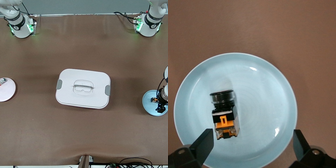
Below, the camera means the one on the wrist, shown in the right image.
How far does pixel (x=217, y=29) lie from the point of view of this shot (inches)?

around 8.6 inches

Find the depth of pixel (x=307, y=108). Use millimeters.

around 224 millimeters

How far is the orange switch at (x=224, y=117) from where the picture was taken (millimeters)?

around 190 millimeters

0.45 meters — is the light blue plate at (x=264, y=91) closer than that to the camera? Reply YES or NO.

YES

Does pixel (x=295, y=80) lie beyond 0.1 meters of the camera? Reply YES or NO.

YES

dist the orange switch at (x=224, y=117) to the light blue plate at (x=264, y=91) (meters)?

around 0.074 meters

